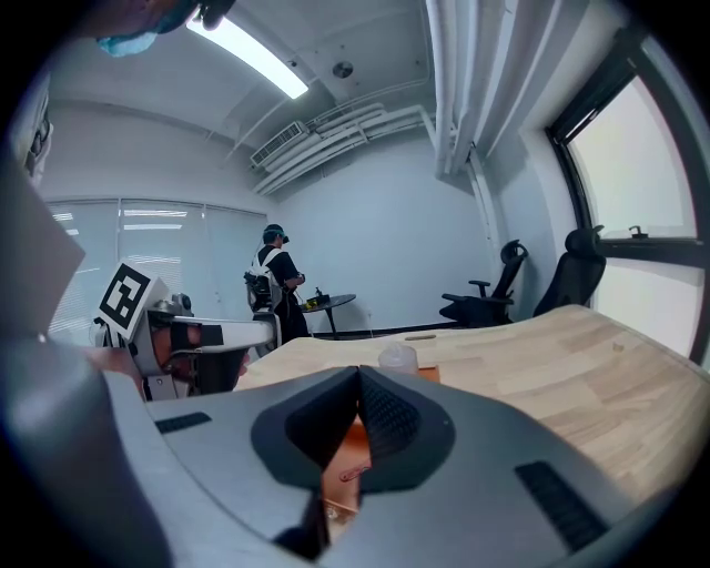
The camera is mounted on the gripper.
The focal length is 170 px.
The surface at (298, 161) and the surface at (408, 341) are 2.5 m apart.
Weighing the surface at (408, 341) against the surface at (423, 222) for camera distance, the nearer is the surface at (408, 341).
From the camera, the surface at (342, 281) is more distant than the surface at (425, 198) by 0.5 m.
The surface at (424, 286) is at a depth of 2.0 m.
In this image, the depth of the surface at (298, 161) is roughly 1.9 m.
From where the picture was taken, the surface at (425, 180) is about 1.8 m away.
